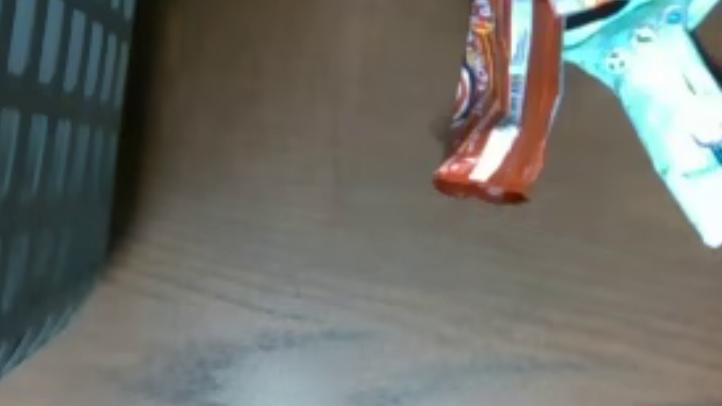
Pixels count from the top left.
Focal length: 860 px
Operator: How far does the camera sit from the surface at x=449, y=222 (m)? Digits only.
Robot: 0.405
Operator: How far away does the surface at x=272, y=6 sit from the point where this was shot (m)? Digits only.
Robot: 0.409
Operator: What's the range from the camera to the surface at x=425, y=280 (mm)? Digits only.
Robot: 407
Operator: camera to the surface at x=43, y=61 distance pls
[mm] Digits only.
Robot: 276
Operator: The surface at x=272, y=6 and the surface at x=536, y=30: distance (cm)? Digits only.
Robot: 12.5
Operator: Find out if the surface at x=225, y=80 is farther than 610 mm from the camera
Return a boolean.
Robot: false
